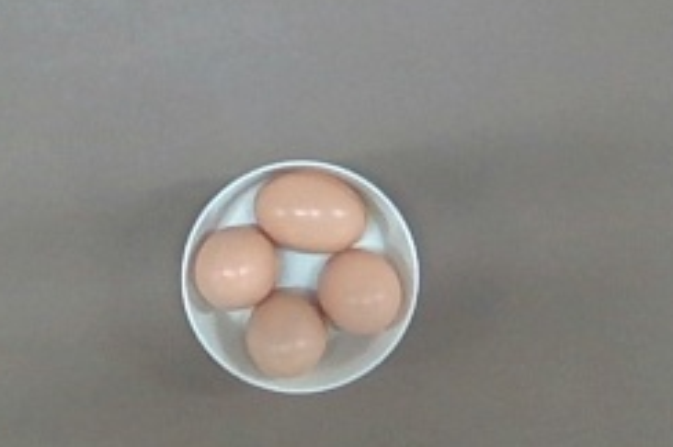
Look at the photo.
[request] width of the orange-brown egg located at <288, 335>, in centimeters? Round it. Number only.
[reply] 4
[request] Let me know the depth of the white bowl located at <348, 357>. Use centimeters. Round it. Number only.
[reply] 55
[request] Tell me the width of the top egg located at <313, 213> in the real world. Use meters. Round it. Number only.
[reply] 0.06
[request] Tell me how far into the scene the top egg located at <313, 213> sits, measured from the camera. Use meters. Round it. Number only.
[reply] 0.54
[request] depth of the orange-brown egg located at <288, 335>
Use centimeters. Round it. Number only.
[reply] 53
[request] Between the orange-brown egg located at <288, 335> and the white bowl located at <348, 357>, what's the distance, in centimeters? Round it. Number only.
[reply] 4
